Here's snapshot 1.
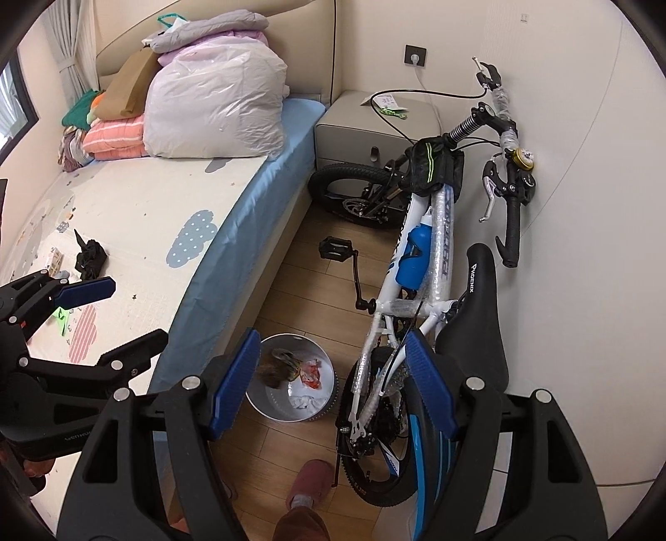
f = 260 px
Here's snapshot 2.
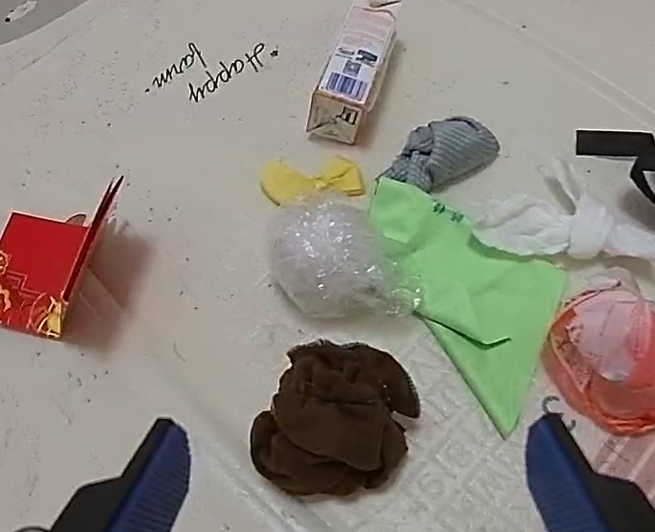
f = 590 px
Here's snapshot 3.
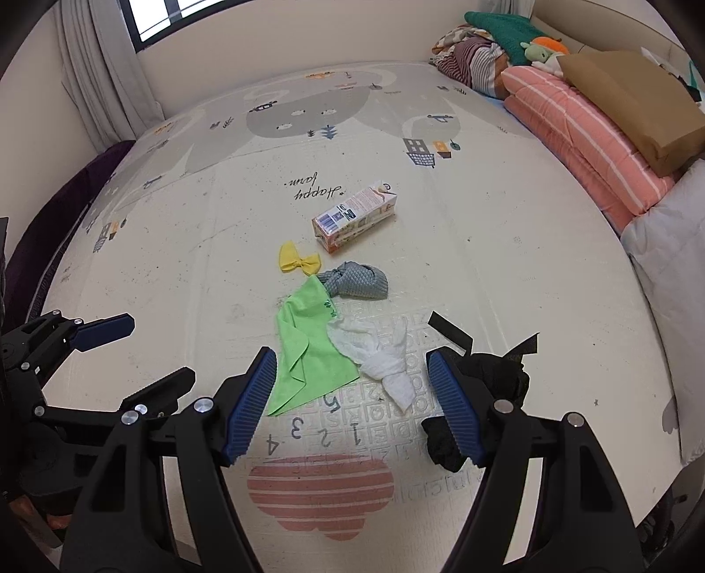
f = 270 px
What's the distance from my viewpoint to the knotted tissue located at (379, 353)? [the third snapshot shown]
27.4 cm
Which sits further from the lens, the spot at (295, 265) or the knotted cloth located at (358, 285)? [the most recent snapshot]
the spot at (295, 265)
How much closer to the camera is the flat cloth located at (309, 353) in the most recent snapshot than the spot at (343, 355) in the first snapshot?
53.7 cm
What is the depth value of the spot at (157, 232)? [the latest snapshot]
45.0 cm
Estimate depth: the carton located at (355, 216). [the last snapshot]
34.1 cm
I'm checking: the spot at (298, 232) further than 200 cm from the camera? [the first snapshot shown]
nope
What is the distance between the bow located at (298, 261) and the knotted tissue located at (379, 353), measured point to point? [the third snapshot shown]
17.0 cm
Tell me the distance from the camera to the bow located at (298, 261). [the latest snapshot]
36.6 cm
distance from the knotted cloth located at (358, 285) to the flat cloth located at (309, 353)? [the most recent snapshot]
9.7 cm
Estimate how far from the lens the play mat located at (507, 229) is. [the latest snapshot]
37.0 cm
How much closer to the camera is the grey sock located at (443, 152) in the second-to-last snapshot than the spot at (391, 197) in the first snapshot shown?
33.7 cm
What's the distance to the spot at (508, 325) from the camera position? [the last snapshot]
29.5 cm
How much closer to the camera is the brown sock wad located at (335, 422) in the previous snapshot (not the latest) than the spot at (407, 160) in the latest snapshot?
19.9 cm
